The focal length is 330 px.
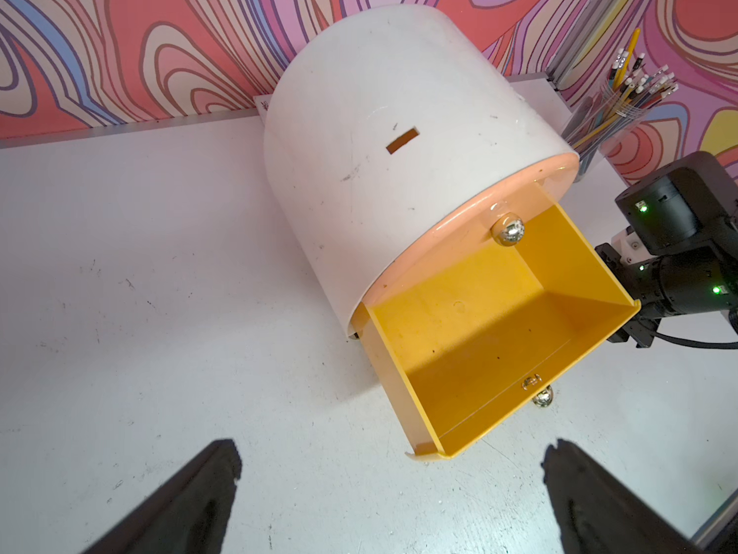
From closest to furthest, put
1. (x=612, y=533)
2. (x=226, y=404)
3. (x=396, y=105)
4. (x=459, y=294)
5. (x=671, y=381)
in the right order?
(x=612, y=533) < (x=396, y=105) < (x=459, y=294) < (x=226, y=404) < (x=671, y=381)

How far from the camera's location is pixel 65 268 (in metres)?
0.379

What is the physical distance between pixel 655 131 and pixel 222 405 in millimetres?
822

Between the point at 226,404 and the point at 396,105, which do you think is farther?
the point at 226,404

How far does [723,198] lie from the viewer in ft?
0.763

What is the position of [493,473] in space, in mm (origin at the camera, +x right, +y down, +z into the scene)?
(139, 205, 363)

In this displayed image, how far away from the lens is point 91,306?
36.8cm

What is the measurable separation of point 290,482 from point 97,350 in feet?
0.756

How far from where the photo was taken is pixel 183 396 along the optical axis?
0.348 meters

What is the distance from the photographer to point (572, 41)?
2.197 feet

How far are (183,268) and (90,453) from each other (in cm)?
18.2

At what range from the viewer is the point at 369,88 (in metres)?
0.220

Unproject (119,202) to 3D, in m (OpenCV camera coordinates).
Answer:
(-0.299, -0.084, 0.419)

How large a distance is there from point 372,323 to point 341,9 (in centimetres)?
45.3

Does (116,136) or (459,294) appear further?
(116,136)

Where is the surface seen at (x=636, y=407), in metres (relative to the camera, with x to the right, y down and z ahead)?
(0.357, 0.163, 0.421)

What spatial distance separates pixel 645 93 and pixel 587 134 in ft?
0.288

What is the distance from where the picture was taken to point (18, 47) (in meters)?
0.381

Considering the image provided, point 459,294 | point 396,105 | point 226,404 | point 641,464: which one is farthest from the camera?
point 641,464

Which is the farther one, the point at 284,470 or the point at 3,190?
the point at 3,190

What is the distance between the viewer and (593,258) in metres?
0.286

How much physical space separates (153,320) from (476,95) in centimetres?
37.5

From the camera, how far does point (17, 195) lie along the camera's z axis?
40.3 cm
